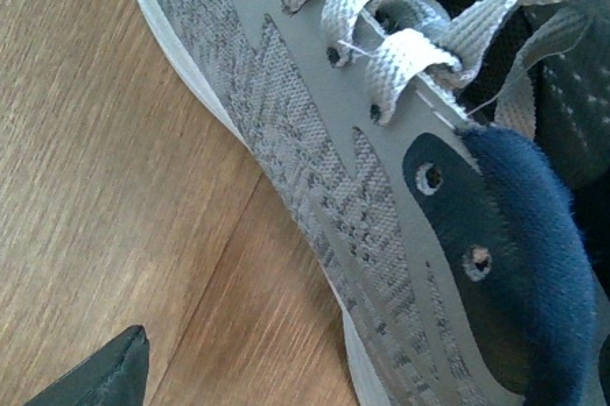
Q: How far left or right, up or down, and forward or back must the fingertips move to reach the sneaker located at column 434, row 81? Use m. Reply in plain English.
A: 0.008 m right, 0.047 m up and 0.008 m forward to reach the sneaker located at column 434, row 81.
